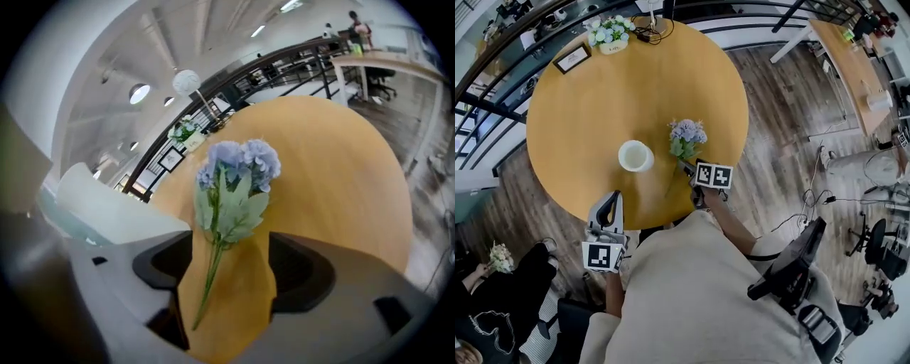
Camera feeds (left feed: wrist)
Q: From the camera, how far is the spot at (145, 162)? [millimetres] Return JSON.
A: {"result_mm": 825}
Q: Pick the nearer of the spot at (207, 140) and the spot at (239, 90). Return JSON.
A: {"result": "spot at (207, 140)"}
Q: Which one is more distant from the lens: the spot at (309, 226) or the spot at (184, 180)? Return JSON.
A: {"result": "spot at (184, 180)"}
Q: distance camera the spot at (167, 181)
[millimetres] Return JSON.
A: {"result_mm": 580}
Q: Report the point-to-point distance between the spot at (173, 102) and the spot at (309, 226). [millimetres] Return JSON.
A: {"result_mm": 5921}
